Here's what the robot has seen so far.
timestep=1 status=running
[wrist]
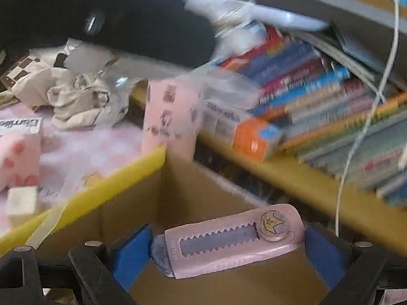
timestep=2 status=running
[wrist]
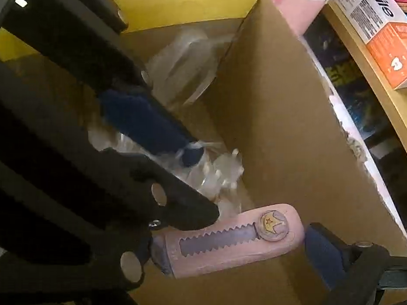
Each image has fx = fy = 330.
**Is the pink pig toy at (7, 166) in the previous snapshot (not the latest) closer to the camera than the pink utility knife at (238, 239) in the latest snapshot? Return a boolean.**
false

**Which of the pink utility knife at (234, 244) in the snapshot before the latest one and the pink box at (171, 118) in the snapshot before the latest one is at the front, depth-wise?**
the pink utility knife

